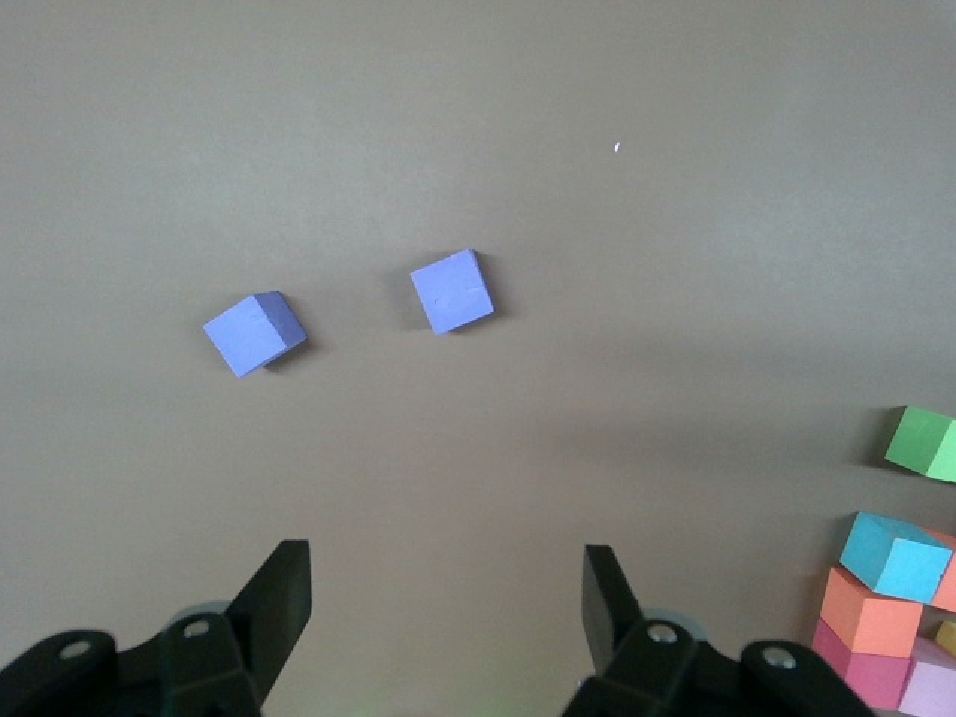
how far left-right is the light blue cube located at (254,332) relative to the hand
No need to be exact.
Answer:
8 inches to the left.
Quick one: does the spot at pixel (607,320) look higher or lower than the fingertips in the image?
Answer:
Higher.
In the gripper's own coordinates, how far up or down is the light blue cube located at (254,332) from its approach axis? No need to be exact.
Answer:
2 inches up.
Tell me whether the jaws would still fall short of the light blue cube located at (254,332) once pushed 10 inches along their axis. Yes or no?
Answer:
Yes.
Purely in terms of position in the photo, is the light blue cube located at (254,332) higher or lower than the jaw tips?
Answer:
Higher.
